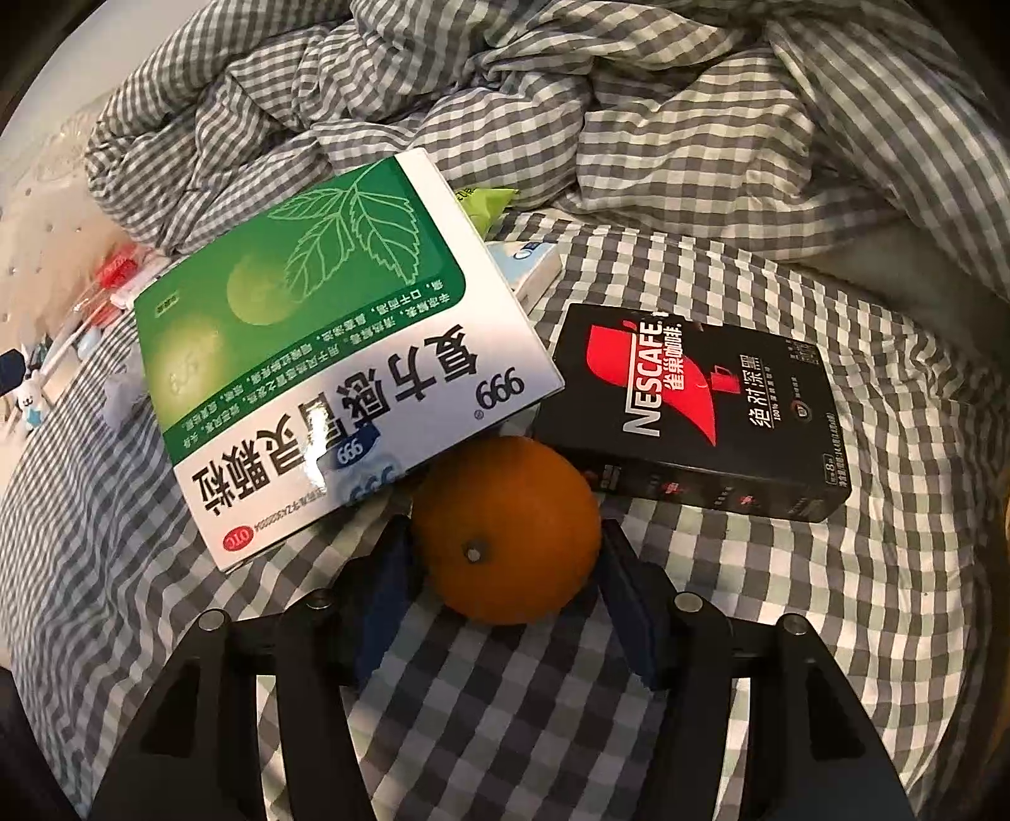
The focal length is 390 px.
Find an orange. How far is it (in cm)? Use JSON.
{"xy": [506, 520], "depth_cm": 9.0}
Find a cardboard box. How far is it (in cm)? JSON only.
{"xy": [352, 331], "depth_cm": 7.3}
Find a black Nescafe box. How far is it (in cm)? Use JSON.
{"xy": [671, 408], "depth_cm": 12.4}
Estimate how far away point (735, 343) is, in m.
0.137
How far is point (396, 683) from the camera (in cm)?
9.7
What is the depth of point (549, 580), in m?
0.090
